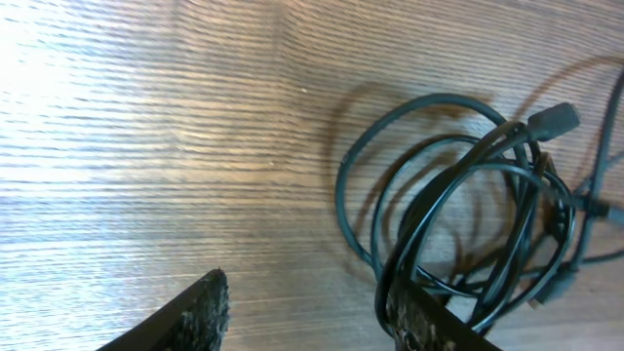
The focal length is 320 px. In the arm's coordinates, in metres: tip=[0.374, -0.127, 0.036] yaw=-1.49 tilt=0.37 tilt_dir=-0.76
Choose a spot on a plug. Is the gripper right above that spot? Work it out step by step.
Plug: at (556, 121)
Going straight down, the gripper lands at: (280, 229)
Gap right in the image ≈ 0.105 m
Gap up in the image ≈ 0.049 m
Image right, in the arm's axes = (cos(yaw), sin(yaw)) = (cos(-1.49), sin(-1.49)) = (0.081, -0.997)
Image up, in the arm's axes = (-sin(yaw), cos(yaw)) = (0.997, 0.081)
Move = gap right * image right + gap up * image up = 0.105 * (0.081, -0.997) + 0.049 * (0.997, 0.081) = (0.057, -0.101) m
Goal = tip + move = (0.374, -0.127) + (0.057, -0.101) = (0.431, -0.228) m
Distance to move = sqrt(0.057^2 + (-0.101)^2) = 0.116 m
Lined up (within 0.02 m)? 0.116 >= 0.02, so no
